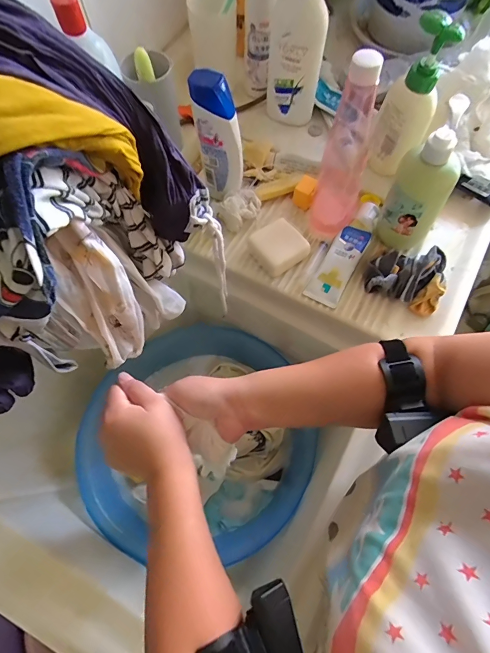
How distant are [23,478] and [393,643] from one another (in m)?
0.539

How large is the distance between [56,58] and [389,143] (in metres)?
0.445

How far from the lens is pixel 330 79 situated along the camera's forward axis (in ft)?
2.038

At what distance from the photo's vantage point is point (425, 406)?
0.314 m

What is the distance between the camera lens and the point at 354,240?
0.508 metres

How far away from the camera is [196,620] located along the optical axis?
0.808 ft

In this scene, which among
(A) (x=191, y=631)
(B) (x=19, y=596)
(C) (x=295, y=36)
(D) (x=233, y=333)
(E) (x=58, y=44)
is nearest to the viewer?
(E) (x=58, y=44)

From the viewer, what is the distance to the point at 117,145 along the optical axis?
0.230 metres

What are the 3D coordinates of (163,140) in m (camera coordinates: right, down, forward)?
(-0.058, -0.134, 0.272)

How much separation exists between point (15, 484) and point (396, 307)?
589 millimetres

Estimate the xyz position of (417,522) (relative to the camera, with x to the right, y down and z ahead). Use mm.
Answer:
(119, 134, 229)

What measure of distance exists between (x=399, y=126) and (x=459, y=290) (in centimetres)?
23.2

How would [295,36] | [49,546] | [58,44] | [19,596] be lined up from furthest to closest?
1. [295,36]
2. [49,546]
3. [19,596]
4. [58,44]

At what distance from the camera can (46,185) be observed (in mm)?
209

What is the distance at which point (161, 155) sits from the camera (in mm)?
275

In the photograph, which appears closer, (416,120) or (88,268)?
(88,268)

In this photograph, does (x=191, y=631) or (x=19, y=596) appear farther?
(x=19, y=596)

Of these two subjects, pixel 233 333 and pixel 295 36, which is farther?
pixel 233 333

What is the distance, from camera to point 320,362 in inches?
13.67

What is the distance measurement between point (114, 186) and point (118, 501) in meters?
0.475

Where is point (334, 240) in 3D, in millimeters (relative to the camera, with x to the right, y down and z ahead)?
(131, -123, 522)

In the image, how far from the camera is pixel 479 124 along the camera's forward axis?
1.691 ft

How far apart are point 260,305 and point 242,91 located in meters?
0.380
